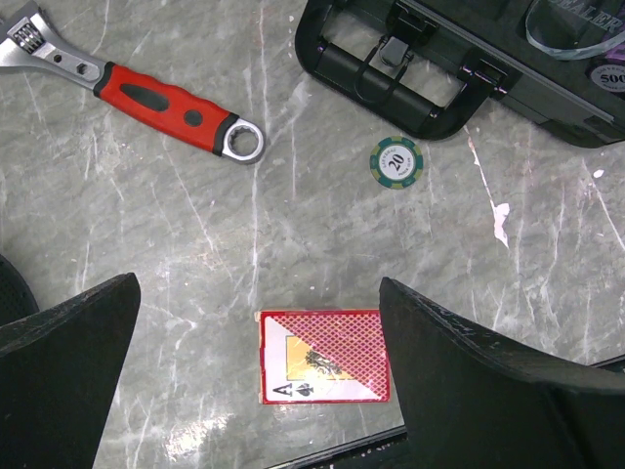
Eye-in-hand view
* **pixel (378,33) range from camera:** 33.1 centimeters.
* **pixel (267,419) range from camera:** 31.1 centimeters.
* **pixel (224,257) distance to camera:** 31.5 centimeters.
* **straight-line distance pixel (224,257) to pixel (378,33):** 21.0 centimeters.
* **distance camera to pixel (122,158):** 31.4 centimeters.
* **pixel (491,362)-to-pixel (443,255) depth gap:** 24.8 centimeters.
